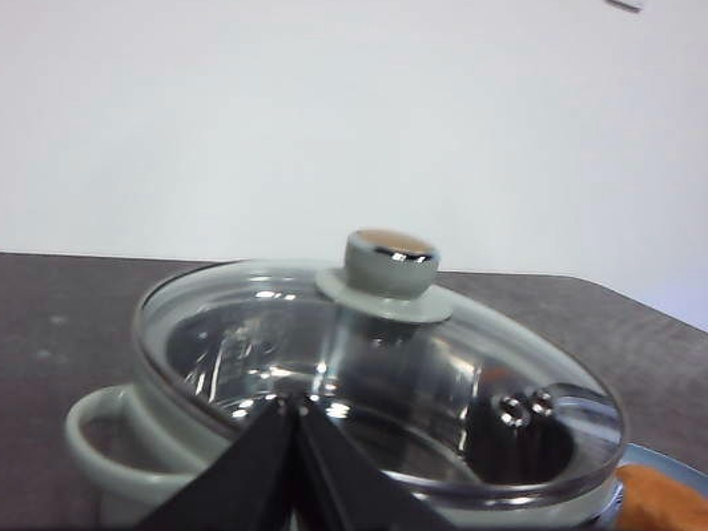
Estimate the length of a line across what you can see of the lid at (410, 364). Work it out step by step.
Physical size: about 24.2 cm
Opposite edges: (160, 286), (623, 431)
Size in the image = sqrt((623 - 160)^2 + (431 - 286)^2) = 485 px
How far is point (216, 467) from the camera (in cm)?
9.5
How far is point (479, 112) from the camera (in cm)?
93.3
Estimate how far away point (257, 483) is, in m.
0.090
